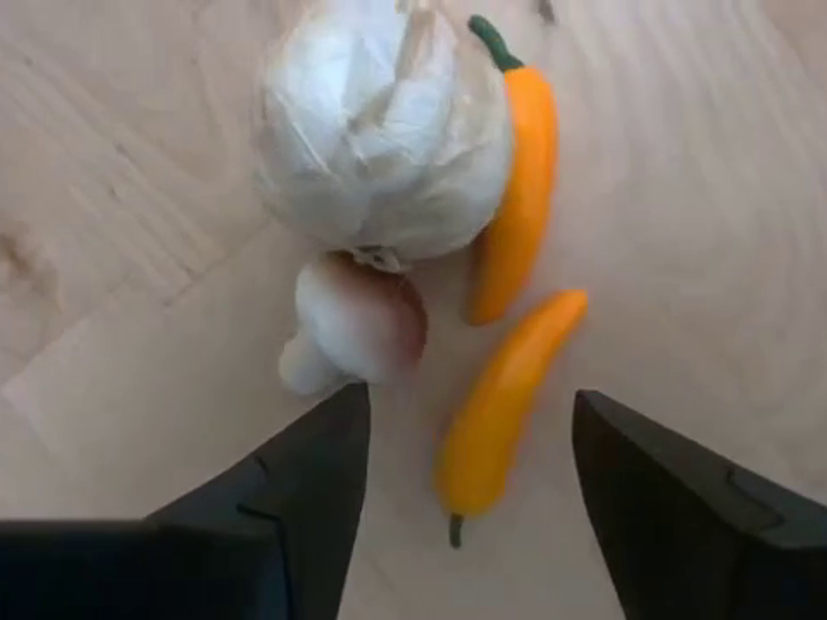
Determine the displacement, expressed in the gripper frame, that brings the fingertips to the white garlic bulb located at x=371, y=130. I need it in millimeters. left 18, then up 52, then back 16
